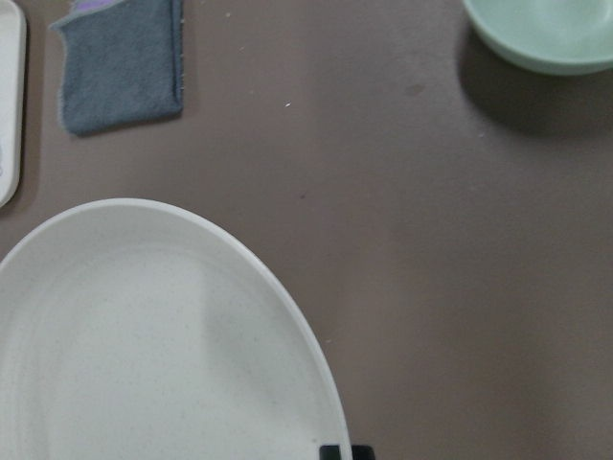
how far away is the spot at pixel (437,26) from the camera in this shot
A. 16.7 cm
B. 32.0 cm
B.
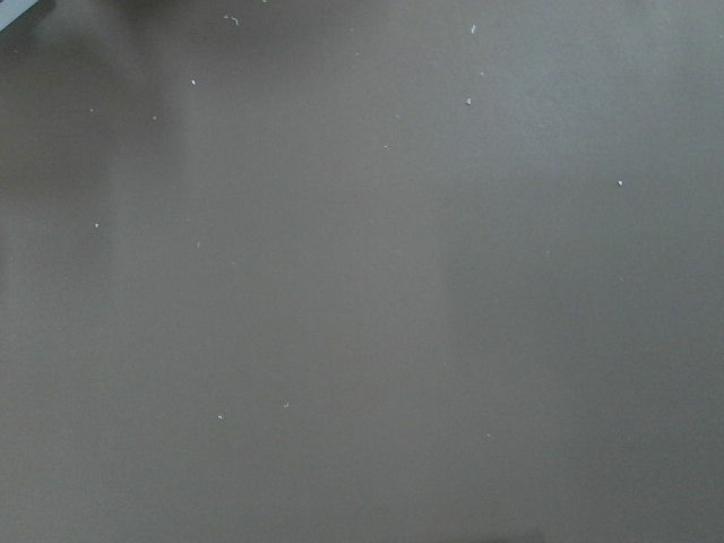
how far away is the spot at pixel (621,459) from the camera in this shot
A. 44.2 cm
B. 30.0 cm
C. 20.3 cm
B.
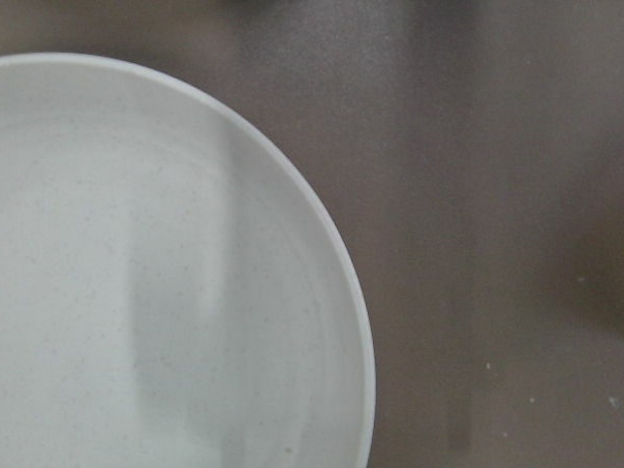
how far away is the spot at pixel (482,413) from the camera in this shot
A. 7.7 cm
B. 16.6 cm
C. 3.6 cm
B.
